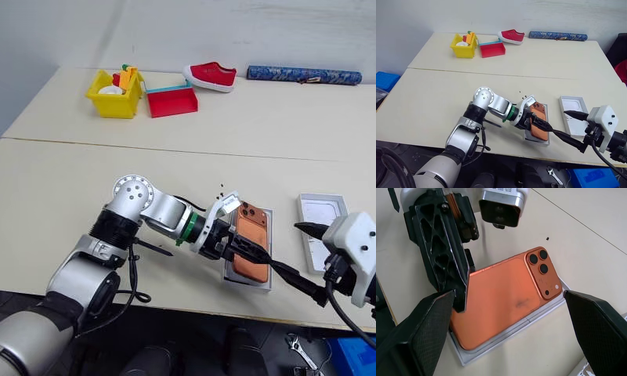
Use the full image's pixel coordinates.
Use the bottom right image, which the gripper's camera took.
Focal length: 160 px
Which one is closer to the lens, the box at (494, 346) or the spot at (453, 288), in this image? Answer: The spot at (453, 288).
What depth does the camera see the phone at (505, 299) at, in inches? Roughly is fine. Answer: 7 in.
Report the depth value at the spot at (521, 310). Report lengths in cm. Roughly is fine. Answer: 18 cm.
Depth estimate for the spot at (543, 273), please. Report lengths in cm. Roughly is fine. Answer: 20 cm.
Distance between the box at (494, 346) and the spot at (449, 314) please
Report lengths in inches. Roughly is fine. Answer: 4 in.
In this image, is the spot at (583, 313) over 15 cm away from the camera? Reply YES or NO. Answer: NO.
